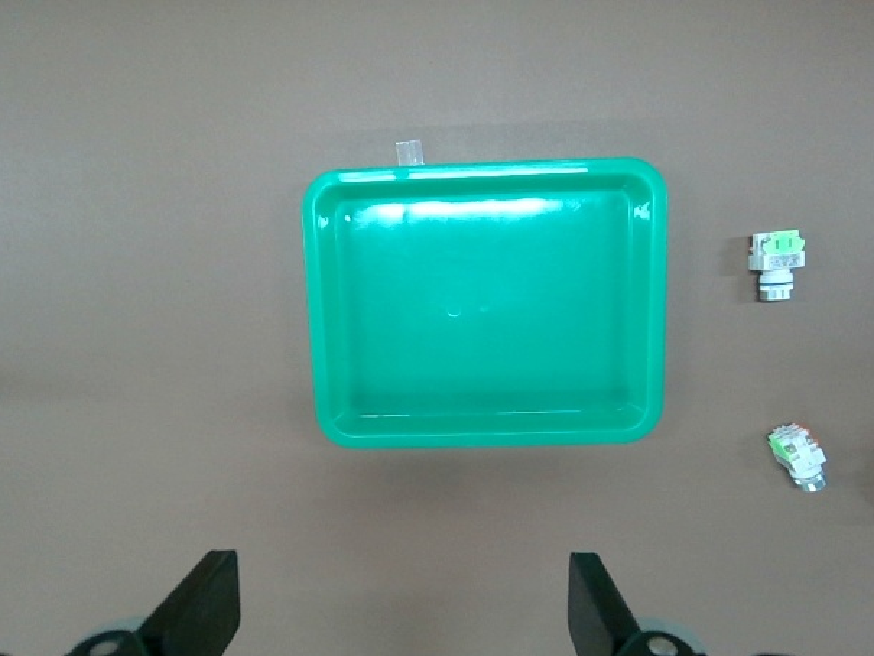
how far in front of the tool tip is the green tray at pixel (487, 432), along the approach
About 37.5 centimeters along the axis.
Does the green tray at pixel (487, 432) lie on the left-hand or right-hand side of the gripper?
Right.
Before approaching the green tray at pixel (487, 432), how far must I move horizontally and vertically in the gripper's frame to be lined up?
Shift 5.5 centimeters right and 4.8 centimeters down.
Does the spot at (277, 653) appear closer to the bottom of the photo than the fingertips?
Yes.
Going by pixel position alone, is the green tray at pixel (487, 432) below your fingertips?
No.
